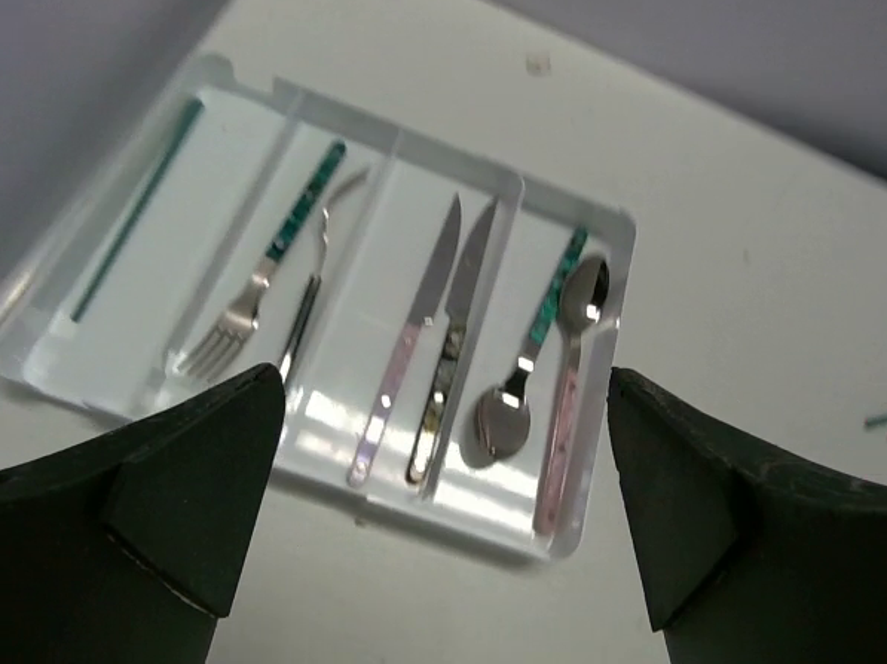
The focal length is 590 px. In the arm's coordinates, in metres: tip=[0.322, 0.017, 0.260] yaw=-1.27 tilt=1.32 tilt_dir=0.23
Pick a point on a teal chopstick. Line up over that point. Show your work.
Teal chopstick: at (132, 211)
Where the gripper would land: (350, 491)
Offset right in the picture ≈ -0.163 m
Offset up in the picture ≈ 0.181 m
Picture right, in the arm's axes = (cos(yaw), sin(yaw)) = (cos(-1.27), sin(-1.27)) = (0.296, -0.955)
Picture up, in the arm's axes = (-sin(yaw), cos(yaw)) = (0.955, 0.296)
Move = offset right · picture right + offset up · picture up = -0.163 · (0.296, -0.955) + 0.181 · (0.955, 0.296) = (0.125, 0.209) m
New position = tip + move = (0.322, 0.017) + (0.125, 0.209) = (0.447, 0.226) m
Length of the move = √(0.125² + 0.209²) = 0.244 m
Lined up before moving (within 0.02 m)? 0.244 ≥ 0.02, so no
